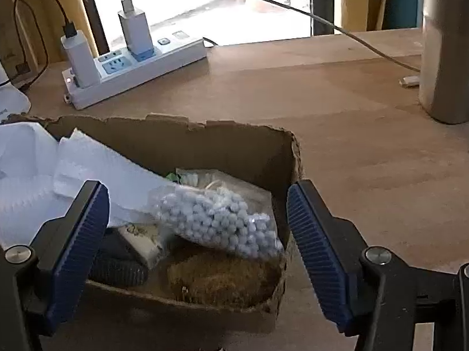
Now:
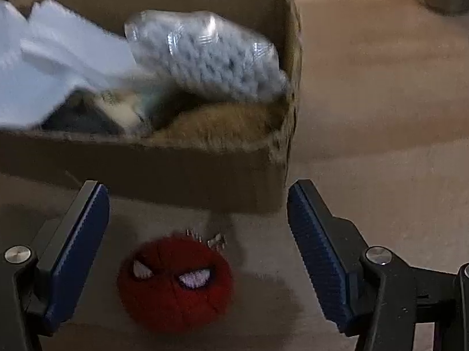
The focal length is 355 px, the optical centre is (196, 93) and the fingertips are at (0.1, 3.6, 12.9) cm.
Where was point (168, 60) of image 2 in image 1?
[184, 225]
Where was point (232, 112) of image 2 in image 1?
[235, 271]
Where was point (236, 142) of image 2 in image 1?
[235, 306]
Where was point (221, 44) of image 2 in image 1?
[230, 215]
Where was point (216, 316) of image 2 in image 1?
out of view
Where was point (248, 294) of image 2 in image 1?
out of view
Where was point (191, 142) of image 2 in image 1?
[199, 300]
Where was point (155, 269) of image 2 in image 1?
out of view
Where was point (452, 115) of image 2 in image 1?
[442, 240]
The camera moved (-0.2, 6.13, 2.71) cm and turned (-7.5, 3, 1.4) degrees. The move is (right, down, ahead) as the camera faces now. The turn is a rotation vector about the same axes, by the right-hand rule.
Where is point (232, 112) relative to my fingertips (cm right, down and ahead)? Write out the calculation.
Same point in image 1: (235, 271)
Lens distortion: too large to triangulate
Depth ≈ 13.9 cm
Right of the camera = (x − centre x) × depth ÷ focal length = (232 − 196) × 13.9 ÷ 355 = 1.4 cm
Down from the camera = (y − centre y) × depth ÷ focal length = (112 − 93) × 13.9 ÷ 355 = 0.7 cm
Offset = (right, down, depth) − fingertips = (1.4, 0.7, 13.9) − (0.1, 3.6, 12.9) = (1.3, -2.9, 1.0) cm
Between the fingers? no
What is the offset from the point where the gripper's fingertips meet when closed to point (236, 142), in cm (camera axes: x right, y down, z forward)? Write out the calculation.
Same point in image 1: (235, 306)
Lens distortion: too large to triangulate
Depth ≈ 13.0 cm
Right of the camera = (x − centre x) × depth ÷ focal length = (236 − 196) × 13.0 ÷ 355 = 1.5 cm
Down from the camera = (y − centre y) × depth ÷ focal length = (142 − 93) × 13.0 ÷ 355 = 1.8 cm
Offset = (right, down, depth) − fingertips = (1.5, 1.8, 13.0) − (0.1, 3.6, 12.9) = (1.4, -1.8, 0.1) cm
Between the fingers? maybe
